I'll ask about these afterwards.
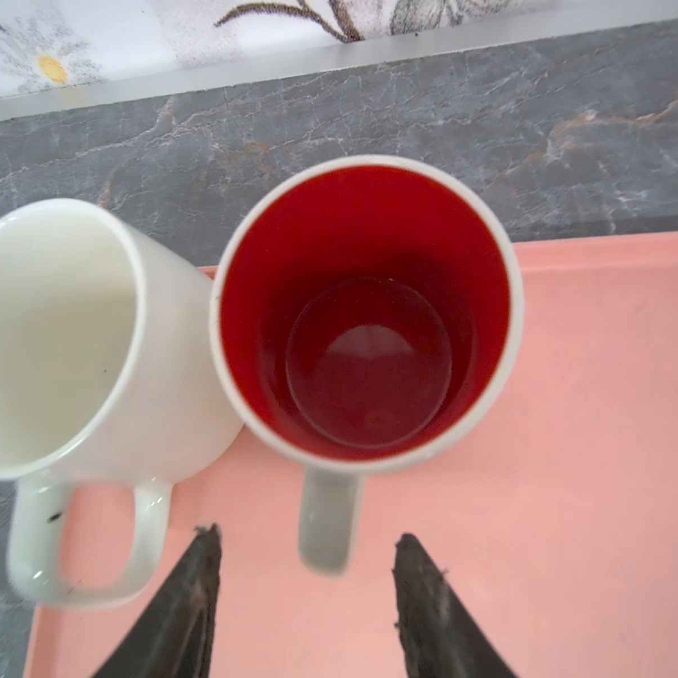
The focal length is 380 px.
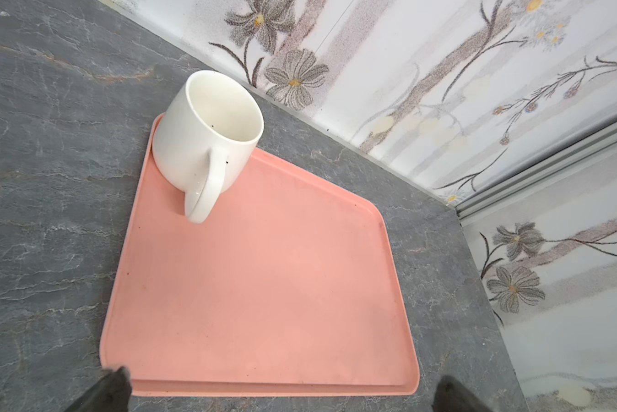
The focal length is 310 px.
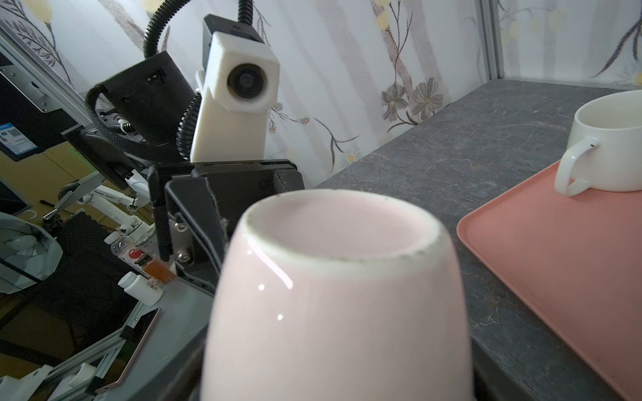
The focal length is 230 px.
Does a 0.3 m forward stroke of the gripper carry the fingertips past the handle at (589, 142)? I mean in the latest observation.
yes
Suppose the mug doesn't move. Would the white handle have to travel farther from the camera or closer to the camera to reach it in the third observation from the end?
farther
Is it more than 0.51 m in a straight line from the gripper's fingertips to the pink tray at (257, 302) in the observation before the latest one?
no
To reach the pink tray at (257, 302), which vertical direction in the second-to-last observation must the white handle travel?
down
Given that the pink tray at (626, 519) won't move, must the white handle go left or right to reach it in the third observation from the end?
right
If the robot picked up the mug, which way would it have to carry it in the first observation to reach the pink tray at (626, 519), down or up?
down
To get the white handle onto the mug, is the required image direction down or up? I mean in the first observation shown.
up
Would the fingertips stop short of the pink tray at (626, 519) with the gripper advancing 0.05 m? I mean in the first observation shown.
no
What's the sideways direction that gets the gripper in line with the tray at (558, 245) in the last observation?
right
